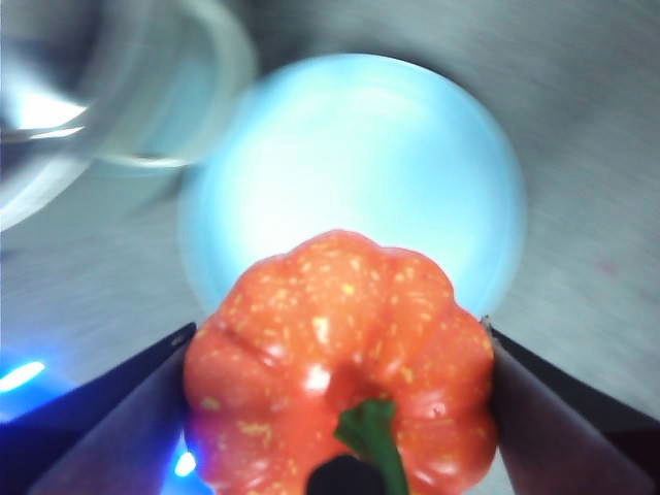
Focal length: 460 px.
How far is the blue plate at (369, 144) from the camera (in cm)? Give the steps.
Real size ≈ 21.2 cm
Edges: (189, 182), (522, 187)
Size in the image = sqrt((522 - 189)^2 + (187 - 182)^2) = 333 px
Depth = focal length * real size / size in the image = 460 * 21.2 / 333 = 29.3 cm
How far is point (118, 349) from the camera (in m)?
0.33
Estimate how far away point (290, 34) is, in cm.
29.4
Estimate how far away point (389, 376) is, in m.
0.10
